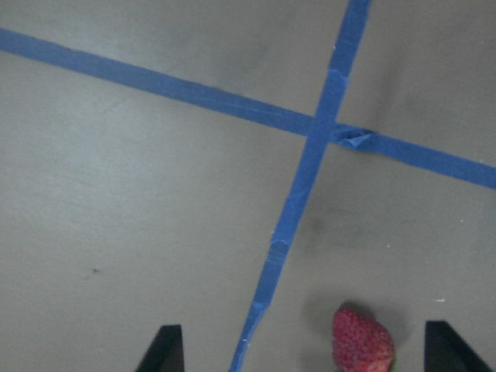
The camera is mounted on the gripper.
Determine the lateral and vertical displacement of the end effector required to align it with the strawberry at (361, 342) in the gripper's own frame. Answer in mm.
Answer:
right 32 mm / down 22 mm
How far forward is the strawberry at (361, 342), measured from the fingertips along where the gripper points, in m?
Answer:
0.035 m
